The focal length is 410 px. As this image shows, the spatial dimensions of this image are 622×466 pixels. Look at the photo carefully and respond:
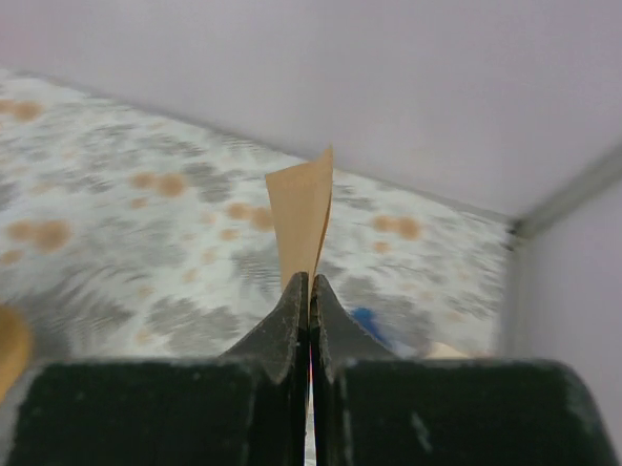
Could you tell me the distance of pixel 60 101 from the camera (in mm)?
645

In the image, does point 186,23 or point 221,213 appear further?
point 221,213

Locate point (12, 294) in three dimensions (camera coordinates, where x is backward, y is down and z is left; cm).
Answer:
(-52.3, 7.8, 38.1)

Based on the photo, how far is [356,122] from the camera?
1.856 feet

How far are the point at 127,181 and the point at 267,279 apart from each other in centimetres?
25.4

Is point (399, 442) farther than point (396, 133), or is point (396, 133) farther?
point (396, 133)

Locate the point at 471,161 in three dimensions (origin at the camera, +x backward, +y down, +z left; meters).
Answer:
(-0.572, -0.101, -0.224)

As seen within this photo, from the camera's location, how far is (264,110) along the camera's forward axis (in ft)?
1.956

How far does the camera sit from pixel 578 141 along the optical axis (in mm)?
492

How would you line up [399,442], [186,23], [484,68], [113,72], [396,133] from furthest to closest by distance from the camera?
[113,72] > [396,133] > [186,23] > [484,68] > [399,442]

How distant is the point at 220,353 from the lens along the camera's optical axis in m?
0.521

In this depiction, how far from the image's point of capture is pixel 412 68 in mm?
466

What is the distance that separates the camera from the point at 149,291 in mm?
543

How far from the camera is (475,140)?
21.12 inches

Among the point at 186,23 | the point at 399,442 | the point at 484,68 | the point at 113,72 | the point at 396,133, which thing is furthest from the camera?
the point at 113,72

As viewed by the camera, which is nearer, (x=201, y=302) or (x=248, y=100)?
(x=201, y=302)

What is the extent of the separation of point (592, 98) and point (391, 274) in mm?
317

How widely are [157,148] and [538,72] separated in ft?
1.695

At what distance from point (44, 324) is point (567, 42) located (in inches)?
26.15

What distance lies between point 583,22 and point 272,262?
17.08 inches

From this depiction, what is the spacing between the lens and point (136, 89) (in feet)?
2.066

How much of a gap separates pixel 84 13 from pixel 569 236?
2.316ft

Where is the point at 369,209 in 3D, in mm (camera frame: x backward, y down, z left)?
(-627, -36, -89)
